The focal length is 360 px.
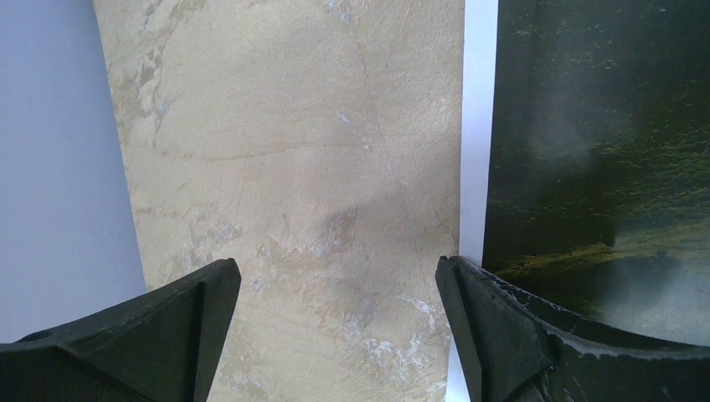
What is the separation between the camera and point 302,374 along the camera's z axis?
207 mm

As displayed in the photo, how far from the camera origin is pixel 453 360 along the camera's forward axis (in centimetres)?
15.8

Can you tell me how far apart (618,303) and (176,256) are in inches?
10.24

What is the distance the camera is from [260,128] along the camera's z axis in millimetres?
200

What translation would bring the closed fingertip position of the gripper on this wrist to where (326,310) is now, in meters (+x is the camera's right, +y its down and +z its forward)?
(-0.010, 0.031, 0.043)

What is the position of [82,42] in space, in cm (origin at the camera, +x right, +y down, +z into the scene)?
(-23.2, -13.5, 29.7)

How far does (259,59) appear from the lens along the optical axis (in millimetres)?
195

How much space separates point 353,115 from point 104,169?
247 millimetres

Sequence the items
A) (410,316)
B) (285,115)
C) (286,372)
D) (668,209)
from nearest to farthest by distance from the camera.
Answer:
(668,209) → (410,316) → (285,115) → (286,372)

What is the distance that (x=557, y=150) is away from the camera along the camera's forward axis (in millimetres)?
126

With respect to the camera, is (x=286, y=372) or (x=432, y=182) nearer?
(x=432, y=182)

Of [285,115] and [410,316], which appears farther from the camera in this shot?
[285,115]

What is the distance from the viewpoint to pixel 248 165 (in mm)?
209

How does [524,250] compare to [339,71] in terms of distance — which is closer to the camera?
[524,250]

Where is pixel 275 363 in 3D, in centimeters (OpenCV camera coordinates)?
(-5.2, 9.7, 21.8)

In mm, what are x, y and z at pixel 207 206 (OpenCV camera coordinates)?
(-100, 1, 233)

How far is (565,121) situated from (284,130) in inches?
5.16

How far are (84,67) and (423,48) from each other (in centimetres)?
30.1

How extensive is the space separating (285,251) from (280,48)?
109mm

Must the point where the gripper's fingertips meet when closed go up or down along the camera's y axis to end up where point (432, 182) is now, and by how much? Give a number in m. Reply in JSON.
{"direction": "up", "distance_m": 0.034}

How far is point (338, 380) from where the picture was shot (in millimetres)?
193

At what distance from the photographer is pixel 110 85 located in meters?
0.28

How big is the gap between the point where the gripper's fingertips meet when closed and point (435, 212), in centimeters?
4.6

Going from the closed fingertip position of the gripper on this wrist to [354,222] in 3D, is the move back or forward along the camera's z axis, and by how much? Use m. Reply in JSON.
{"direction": "forward", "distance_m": 0.027}

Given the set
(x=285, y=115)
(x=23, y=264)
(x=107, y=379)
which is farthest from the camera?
(x=23, y=264)

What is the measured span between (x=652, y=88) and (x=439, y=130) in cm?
7.0

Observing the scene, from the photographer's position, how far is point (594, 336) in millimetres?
68
